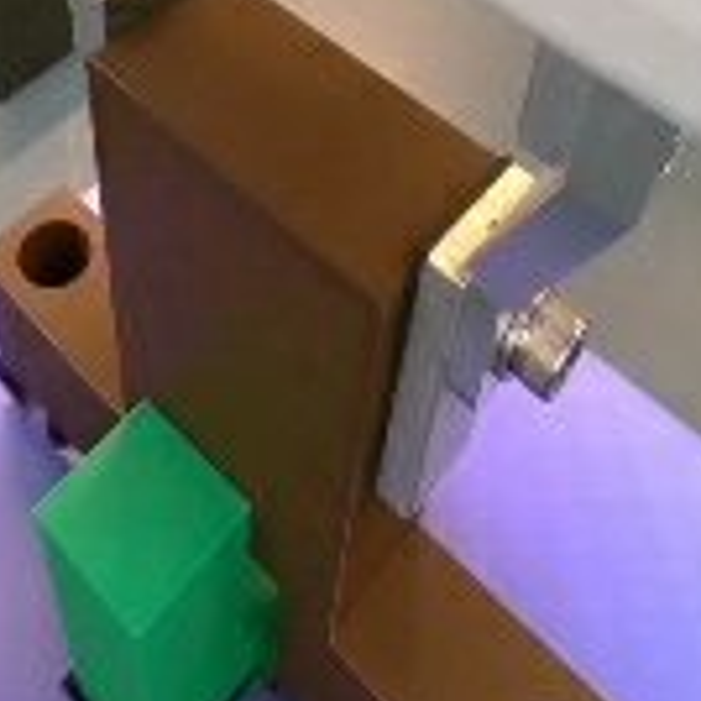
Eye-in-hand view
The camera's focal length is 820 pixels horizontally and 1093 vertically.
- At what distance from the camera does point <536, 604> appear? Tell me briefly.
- Point <536, 604> is at a depth of 21.9 centimeters.
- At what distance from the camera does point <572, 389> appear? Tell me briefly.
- Point <572, 389> is at a depth of 25.8 centimeters.
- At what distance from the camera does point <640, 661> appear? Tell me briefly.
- Point <640, 661> is at a depth of 21.4 centimeters.
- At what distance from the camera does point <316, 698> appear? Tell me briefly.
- Point <316, 698> is at a depth of 18.2 centimeters.
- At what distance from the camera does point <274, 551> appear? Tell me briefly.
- Point <274, 551> is at a depth of 16.6 centimeters.
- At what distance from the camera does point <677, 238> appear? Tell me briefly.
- Point <677, 238> is at a depth of 38.6 centimeters.
